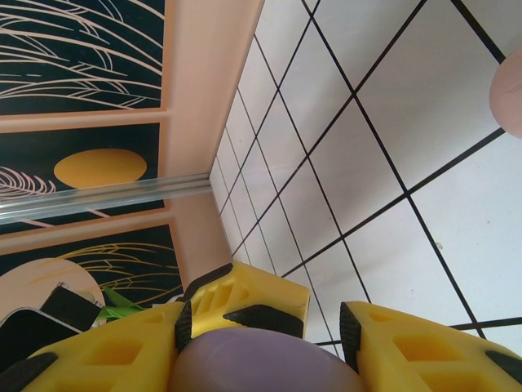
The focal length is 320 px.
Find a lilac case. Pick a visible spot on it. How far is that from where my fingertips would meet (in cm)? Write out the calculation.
Where the fingertips would meet: pixel (267, 318), depth ≈ 9.3 cm
Lilac case: pixel (261, 363), depth ≈ 6.8 cm
Forward = object depth − fingertip depth = 6.8 − 9.3 = -2.5 cm
Right of the fingertips ≈ -0.2 cm
Down from the fingertips ≈ 0.0 cm
Total distance = √(forward² + right² + down²) = √((-2.5)² + (-0.2)² + 0.0²) = 2.5 cm
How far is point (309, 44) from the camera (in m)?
0.329
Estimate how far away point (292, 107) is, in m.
0.381
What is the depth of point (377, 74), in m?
0.255
